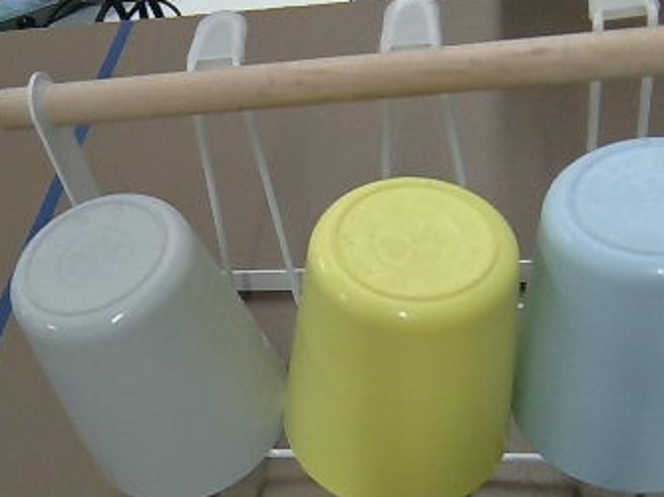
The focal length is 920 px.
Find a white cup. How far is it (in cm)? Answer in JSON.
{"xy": [164, 370], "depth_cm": 26.3}
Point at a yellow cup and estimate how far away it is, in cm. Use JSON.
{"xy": [402, 362], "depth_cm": 24.8}
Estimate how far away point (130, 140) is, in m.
0.56
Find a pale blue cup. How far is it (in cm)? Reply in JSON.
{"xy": [645, 331], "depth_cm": 24.0}
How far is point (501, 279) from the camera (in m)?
0.24
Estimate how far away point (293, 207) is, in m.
0.49
